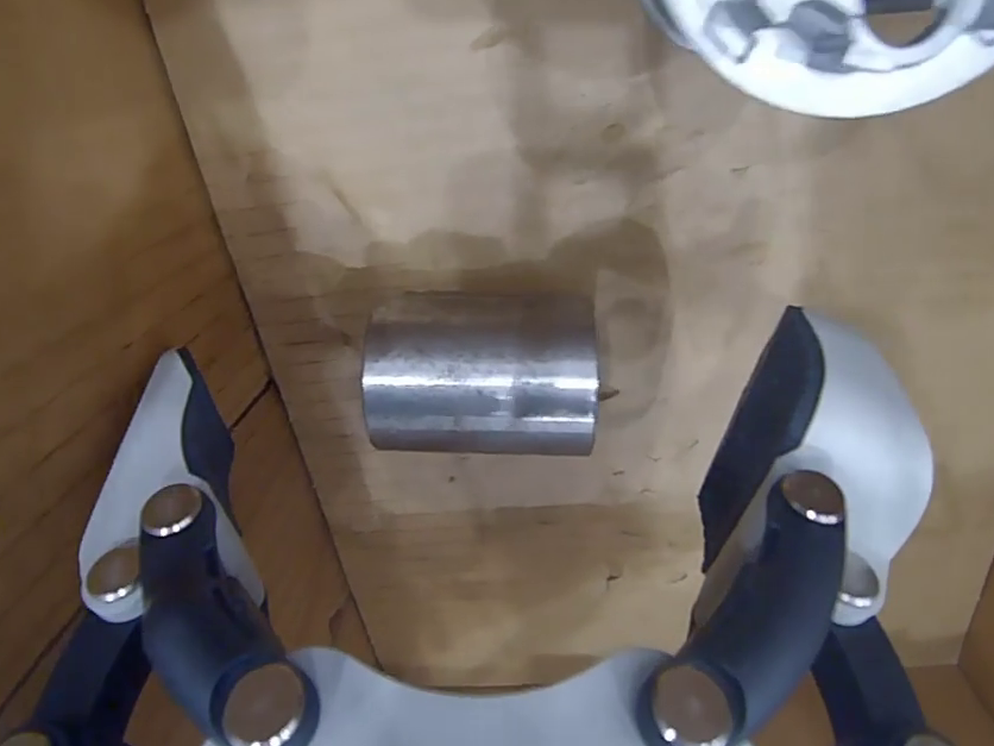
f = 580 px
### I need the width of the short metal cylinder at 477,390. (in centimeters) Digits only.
4

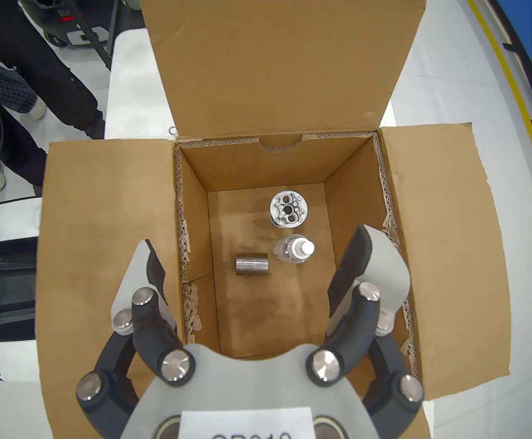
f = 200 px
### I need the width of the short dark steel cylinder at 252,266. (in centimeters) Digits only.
3

